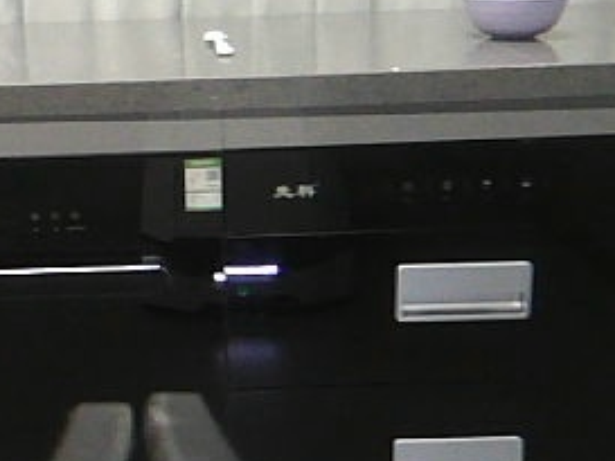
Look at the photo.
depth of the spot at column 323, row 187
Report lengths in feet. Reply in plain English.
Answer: 4.4 ft or so.
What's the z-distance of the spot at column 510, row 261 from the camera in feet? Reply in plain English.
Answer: 4.7 ft or so.
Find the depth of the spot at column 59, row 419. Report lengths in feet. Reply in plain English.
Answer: Its depth is about 4.5 ft.
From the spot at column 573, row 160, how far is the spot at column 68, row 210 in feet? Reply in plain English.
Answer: Roughly 2.0 ft.
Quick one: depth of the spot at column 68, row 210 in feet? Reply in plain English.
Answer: 4.3 ft or so.
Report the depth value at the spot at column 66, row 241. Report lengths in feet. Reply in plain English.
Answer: 4.3 ft, roughly.
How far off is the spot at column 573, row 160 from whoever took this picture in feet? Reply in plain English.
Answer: That's 4.6 ft.
